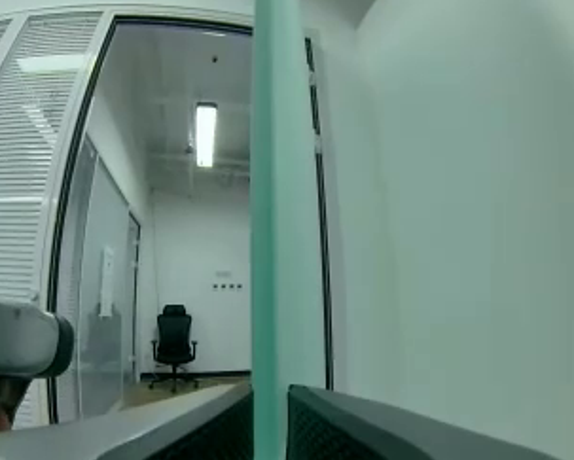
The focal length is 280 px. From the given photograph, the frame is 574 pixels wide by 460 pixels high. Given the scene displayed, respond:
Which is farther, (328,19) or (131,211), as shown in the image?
(131,211)

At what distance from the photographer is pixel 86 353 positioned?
5.055ft

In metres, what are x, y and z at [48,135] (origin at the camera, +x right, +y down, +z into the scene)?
(-0.720, -0.303, 0.702)

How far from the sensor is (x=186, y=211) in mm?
3775

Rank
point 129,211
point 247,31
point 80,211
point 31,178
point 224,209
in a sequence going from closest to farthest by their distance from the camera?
point 31,178, point 247,31, point 80,211, point 129,211, point 224,209

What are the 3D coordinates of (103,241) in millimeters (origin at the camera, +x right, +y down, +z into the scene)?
(-1439, 69, 2006)

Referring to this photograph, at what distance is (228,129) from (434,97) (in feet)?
9.53

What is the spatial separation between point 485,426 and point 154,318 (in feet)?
11.65

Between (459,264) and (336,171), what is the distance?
1.497 feet

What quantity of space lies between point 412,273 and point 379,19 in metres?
0.98

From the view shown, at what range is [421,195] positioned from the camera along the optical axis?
787 millimetres

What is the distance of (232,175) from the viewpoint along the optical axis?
3993 mm

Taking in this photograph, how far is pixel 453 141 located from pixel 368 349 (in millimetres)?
628

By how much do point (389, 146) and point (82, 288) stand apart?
190.3cm

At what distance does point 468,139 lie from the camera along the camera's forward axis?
25.37 inches

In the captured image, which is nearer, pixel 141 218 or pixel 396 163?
pixel 396 163

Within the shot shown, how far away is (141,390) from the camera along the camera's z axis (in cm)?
261.6

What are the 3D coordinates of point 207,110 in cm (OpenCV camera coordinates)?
(-63.8, -97.6, 220.7)

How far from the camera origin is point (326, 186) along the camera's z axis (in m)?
0.87

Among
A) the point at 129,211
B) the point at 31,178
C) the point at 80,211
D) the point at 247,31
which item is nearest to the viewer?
the point at 31,178

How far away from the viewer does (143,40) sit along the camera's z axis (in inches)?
83.57

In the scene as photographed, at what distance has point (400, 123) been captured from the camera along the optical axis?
882 millimetres

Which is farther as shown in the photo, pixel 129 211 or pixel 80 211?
pixel 129 211
